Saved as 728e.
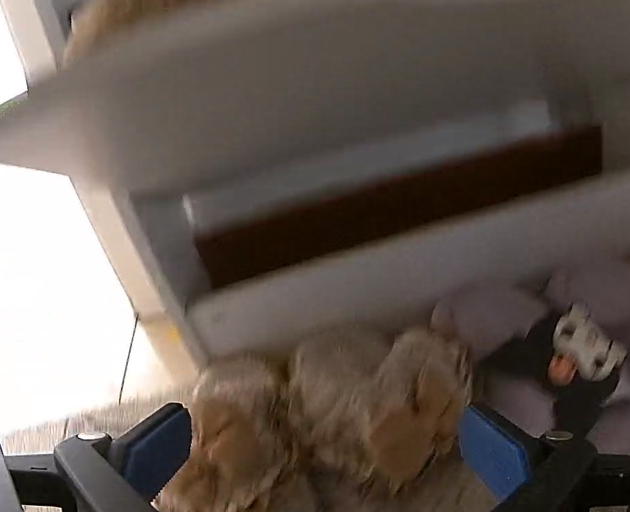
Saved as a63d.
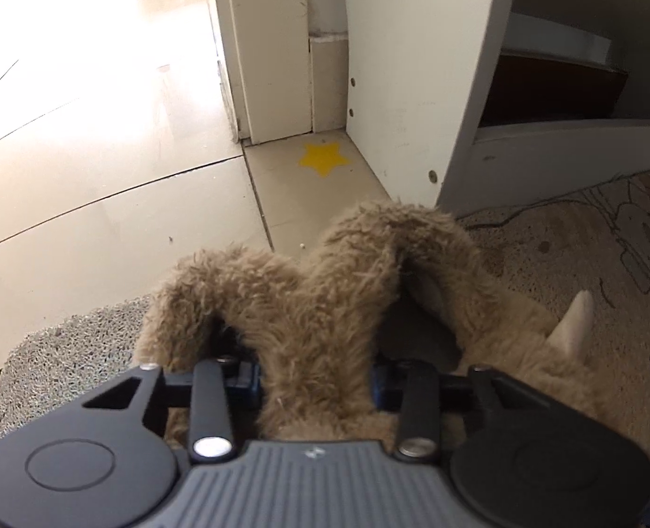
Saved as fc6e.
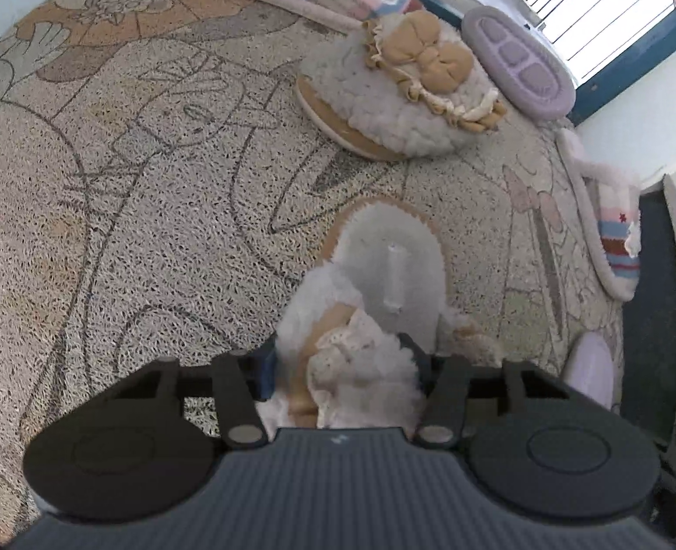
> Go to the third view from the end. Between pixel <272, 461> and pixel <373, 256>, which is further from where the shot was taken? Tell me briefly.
Pixel <373, 256> is the farther one.
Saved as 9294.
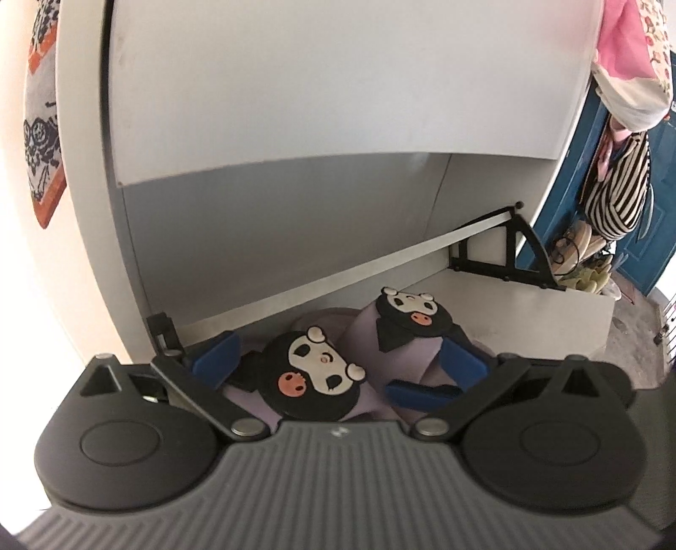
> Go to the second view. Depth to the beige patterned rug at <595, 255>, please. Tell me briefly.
Depth: 8.5 inches.
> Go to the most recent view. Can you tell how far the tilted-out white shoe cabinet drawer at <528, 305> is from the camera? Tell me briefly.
Its depth is about 14.0 inches.
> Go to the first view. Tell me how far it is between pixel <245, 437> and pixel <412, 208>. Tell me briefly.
The distance is about 13.5 inches.
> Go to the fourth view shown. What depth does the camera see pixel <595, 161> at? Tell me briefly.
It's 22.3 inches away.
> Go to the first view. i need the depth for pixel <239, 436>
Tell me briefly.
10.0 inches, roughly.
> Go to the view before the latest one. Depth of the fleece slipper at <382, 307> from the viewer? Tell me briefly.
Depth: 6.0 inches.
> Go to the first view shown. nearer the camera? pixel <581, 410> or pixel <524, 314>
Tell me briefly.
Should be pixel <581, 410>.
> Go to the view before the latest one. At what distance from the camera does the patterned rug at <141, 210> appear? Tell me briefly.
That's 6.3 inches.
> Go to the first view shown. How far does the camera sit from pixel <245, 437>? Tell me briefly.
Around 10.0 inches.
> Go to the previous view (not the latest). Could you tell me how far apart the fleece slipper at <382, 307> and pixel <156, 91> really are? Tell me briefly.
Around 8.4 inches.
